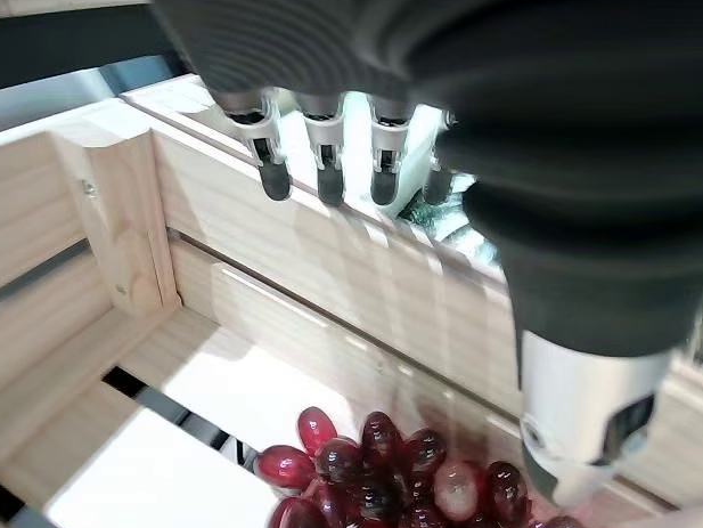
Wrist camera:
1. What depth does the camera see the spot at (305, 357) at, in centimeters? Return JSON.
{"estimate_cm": 25.3}
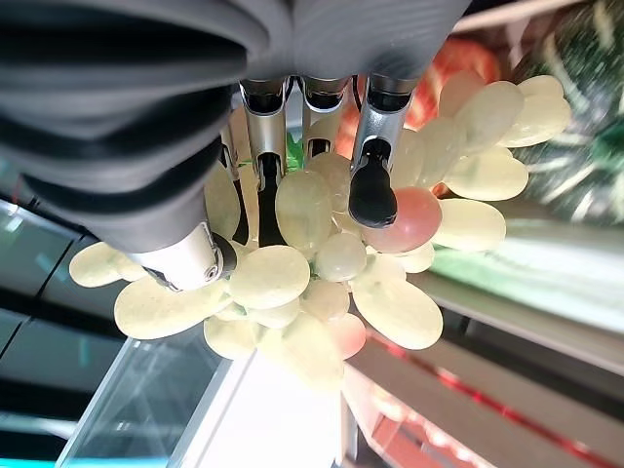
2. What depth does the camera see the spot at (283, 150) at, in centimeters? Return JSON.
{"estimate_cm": 14.4}
